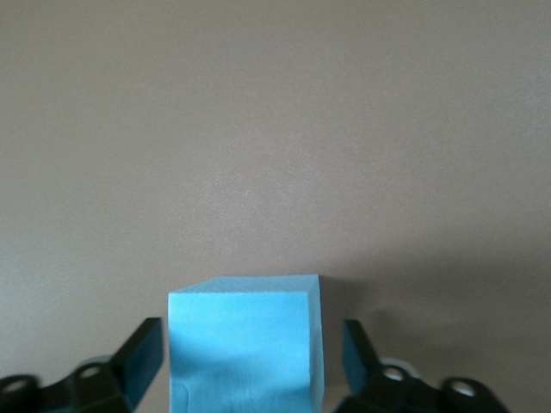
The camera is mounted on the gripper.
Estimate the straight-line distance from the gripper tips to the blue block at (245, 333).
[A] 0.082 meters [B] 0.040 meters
[B] 0.040 meters
